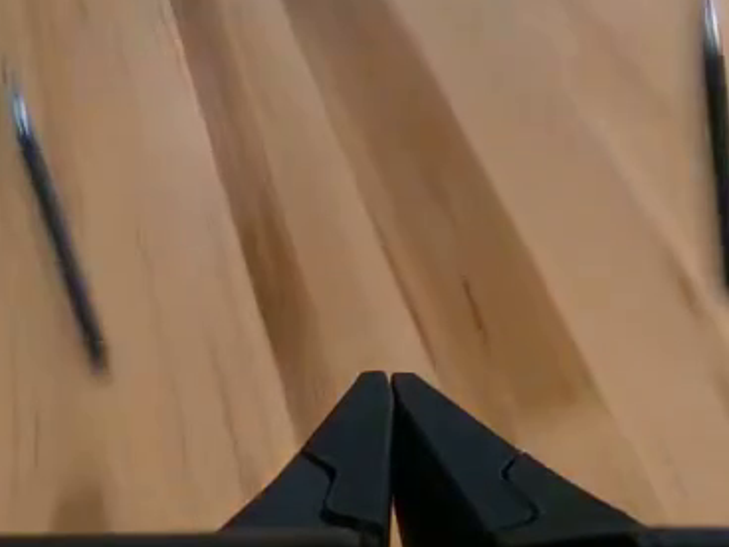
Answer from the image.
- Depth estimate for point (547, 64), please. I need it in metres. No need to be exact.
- about 0.25 metres
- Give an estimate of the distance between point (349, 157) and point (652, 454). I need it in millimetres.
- about 134 millimetres
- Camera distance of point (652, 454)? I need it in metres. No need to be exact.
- about 0.18 metres
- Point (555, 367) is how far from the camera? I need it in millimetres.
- about 192 millimetres
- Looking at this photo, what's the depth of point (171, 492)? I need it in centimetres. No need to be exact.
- about 18 centimetres
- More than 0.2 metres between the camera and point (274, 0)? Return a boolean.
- true
